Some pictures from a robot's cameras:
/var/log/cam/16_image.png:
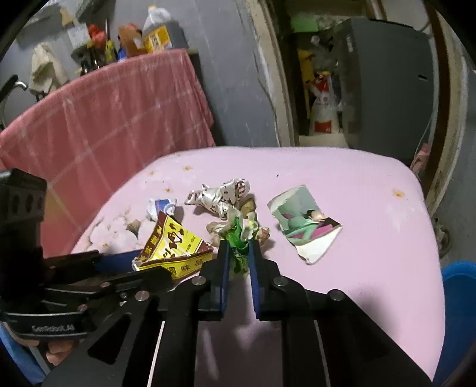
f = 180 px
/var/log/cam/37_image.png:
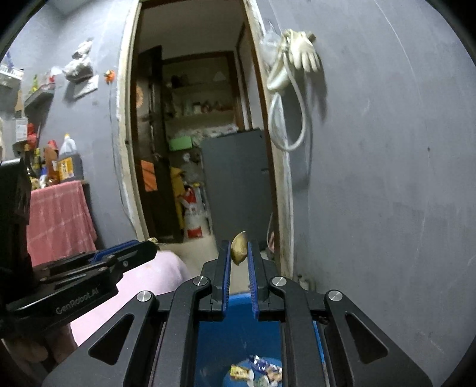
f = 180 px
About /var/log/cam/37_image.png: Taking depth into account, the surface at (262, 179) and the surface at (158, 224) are 1040mm apart.
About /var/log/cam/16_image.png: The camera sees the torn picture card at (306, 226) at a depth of 136mm.
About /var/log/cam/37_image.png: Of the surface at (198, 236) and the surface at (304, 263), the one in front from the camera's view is the surface at (304, 263).
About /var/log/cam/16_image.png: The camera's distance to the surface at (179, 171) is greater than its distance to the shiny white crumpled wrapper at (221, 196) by 87mm.
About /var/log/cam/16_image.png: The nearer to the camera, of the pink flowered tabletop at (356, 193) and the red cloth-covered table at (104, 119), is the pink flowered tabletop.
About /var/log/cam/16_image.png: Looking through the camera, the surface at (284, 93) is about 509mm away.
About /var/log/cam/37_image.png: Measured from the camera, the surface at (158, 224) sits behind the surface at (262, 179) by 384mm.
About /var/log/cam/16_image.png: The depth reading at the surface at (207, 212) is 190mm.
